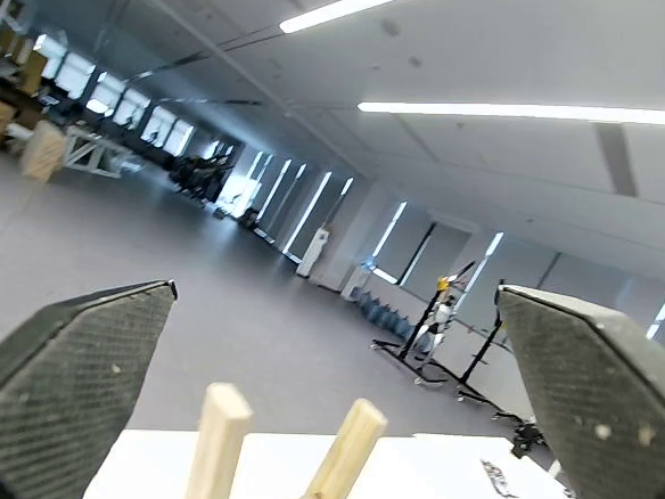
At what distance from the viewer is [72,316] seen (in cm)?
6.1

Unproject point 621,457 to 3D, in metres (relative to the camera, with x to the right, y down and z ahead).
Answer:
(0.043, 0.031, 0.048)

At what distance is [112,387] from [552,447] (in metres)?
0.092

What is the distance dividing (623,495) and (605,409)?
12 mm

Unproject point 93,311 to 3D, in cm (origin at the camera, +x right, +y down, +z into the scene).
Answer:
(-4.5, 1.2, 6.6)

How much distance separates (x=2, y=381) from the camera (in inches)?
1.79

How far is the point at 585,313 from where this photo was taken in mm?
62

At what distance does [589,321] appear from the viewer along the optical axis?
0.196 ft

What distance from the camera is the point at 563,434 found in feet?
0.207

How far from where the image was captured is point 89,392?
6.4 centimetres

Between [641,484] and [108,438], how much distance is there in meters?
0.094

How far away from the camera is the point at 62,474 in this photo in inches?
2.13

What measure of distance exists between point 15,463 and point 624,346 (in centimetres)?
9.1

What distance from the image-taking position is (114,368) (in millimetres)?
73

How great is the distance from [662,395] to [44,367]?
0.293 feet

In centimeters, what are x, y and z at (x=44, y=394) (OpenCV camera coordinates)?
(-4.3, 2.2, 5.2)

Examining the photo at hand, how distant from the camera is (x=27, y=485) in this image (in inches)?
1.83
